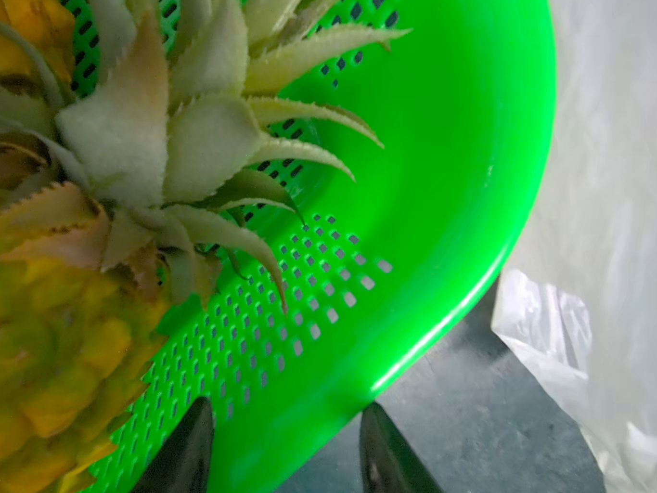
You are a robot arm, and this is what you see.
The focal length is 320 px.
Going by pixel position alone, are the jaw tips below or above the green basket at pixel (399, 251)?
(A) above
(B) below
B
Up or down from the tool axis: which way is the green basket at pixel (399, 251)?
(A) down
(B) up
B
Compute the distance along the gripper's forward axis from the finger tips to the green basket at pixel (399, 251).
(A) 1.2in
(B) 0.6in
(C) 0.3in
A
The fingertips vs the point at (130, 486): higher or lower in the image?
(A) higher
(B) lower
A
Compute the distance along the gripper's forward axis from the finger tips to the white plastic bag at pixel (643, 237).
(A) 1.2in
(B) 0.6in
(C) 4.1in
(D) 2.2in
C
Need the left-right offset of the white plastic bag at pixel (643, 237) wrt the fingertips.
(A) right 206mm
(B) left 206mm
A
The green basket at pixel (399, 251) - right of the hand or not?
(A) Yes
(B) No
A
